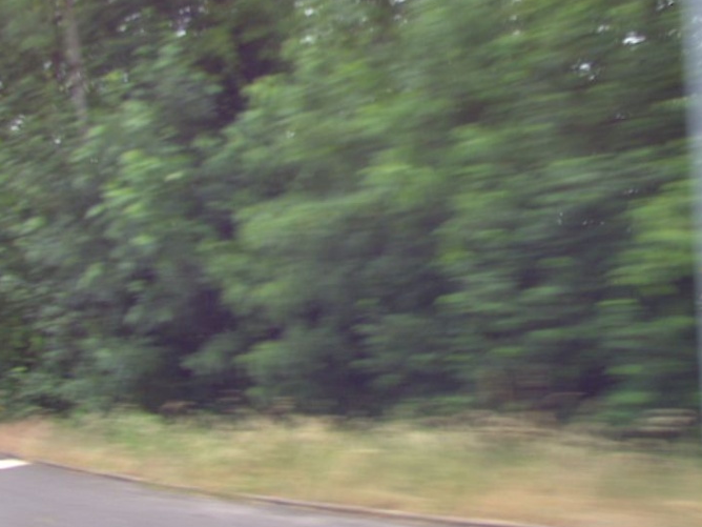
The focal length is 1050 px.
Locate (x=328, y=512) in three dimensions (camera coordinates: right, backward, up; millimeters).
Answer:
(-192, -9000, -2115)

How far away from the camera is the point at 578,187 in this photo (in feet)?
32.0

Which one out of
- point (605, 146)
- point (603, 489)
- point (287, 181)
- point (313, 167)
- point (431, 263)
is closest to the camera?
point (603, 489)

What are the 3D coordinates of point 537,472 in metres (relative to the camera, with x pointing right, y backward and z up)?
(1.53, -8.50, -1.67)

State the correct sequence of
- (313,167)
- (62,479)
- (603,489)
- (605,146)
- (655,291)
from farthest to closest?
(313,167) → (62,479) → (605,146) → (655,291) → (603,489)

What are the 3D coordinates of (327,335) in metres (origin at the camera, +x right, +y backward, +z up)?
(-0.30, -13.32, -0.90)

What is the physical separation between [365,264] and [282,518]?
5025mm

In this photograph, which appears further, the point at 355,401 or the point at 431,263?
the point at 355,401

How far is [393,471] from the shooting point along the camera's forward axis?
31.4ft

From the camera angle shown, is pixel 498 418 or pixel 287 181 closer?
pixel 498 418

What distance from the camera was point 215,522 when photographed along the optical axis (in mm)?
8923

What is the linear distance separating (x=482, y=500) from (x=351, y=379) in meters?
5.76

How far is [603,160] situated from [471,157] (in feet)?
6.66

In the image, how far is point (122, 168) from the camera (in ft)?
51.3

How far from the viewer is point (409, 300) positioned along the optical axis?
42.1 ft

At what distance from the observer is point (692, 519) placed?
738cm

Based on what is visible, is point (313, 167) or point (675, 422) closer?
point (675, 422)

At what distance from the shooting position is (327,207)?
1168 centimetres

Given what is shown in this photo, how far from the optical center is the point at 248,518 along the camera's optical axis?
9.06 meters

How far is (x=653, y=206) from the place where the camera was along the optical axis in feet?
32.8

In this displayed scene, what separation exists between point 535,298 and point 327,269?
3.54 m

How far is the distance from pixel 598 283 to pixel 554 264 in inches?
39.2

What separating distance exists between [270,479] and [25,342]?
10108 mm
